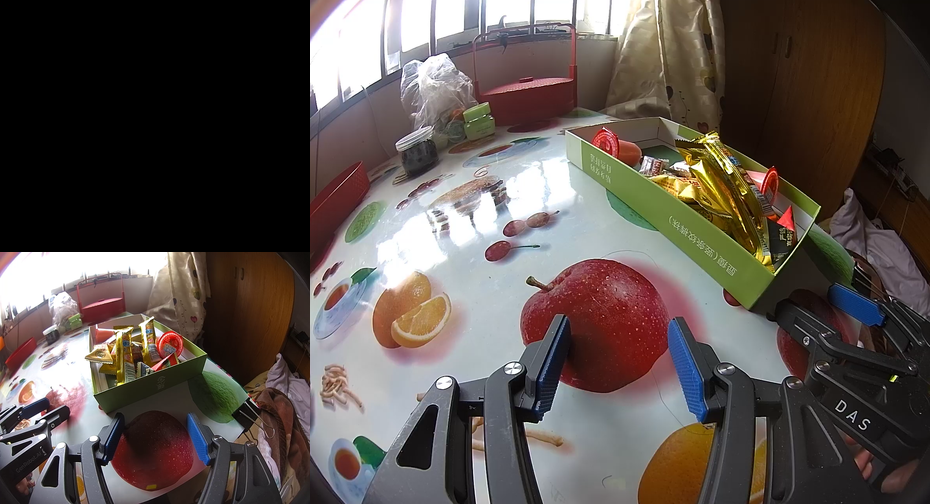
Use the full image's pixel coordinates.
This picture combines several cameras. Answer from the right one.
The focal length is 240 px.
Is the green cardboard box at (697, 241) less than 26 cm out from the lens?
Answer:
yes
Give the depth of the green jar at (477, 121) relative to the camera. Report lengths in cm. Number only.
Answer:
30.7
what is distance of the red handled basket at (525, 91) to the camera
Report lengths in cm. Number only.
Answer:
35.5
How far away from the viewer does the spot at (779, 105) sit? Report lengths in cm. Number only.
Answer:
60.6
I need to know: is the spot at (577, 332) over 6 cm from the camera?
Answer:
yes
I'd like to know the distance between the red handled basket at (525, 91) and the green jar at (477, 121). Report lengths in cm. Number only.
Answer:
11.2
